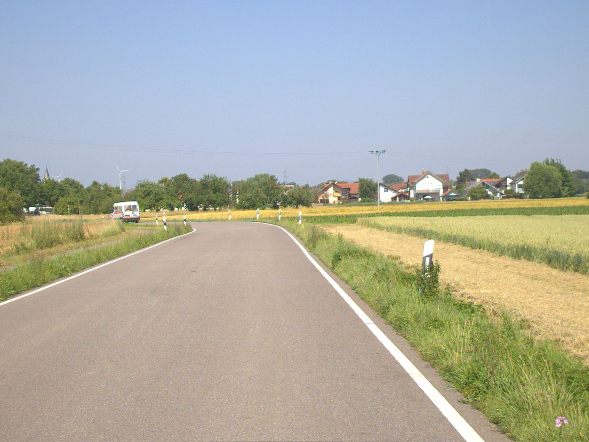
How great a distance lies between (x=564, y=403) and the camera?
316 inches

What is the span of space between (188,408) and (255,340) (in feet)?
14.5

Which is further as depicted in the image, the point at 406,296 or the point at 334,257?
the point at 334,257

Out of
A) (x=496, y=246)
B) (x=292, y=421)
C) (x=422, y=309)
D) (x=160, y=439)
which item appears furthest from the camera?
(x=496, y=246)

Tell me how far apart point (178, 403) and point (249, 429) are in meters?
1.17

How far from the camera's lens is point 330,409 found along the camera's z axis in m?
9.36

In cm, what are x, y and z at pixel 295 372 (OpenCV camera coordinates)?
(1, 134, 1125)

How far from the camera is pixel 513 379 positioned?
944 centimetres

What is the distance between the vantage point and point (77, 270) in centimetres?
2901

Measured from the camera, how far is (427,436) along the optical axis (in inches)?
325

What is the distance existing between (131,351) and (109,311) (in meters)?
5.22

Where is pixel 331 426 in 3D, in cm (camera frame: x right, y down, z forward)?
(25, 138, 855)

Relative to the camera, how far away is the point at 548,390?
8.56m

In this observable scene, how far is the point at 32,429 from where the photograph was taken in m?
8.55

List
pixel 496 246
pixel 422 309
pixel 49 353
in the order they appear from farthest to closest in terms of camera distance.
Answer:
pixel 496 246
pixel 422 309
pixel 49 353

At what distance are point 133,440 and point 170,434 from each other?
1.05 ft

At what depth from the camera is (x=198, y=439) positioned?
805 cm

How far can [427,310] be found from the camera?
14.7 meters

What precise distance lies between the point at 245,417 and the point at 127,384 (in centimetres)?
176

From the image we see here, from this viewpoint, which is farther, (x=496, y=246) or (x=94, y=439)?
(x=496, y=246)

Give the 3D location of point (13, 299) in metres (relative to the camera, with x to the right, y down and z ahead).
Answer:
(-4.80, 1.32, 21.49)

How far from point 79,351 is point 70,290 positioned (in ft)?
34.8
